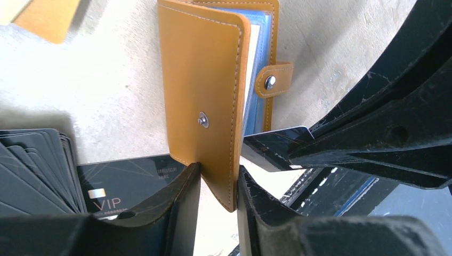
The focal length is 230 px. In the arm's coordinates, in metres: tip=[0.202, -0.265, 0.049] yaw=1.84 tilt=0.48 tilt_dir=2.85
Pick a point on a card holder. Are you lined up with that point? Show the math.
Card holder: at (204, 32)
Where the gripper would land: (217, 167)
Offset right in the picture ≈ -0.007 m
Offset up in the picture ≈ 0.081 m
Picture right, in the arm's axes = (cos(yaw), sin(yaw)) = (cos(1.84), sin(1.84)) = (-0.266, 0.964)
Picture up, in the arm's axes = (-sin(yaw), cos(yaw)) = (-0.964, -0.266)
Move = offset right * picture right + offset up * picture up = -0.007 * (-0.266, 0.964) + 0.081 * (-0.964, -0.266) = (-0.076, -0.028) m
Target = tip + move = (0.202, -0.265) + (-0.076, -0.028) = (0.126, -0.293) m
Distance to move = sqrt((-0.076)^2 + (-0.028)^2) = 0.081 m
Lined up (within 0.02 m)? 0.081 >= 0.02, so no
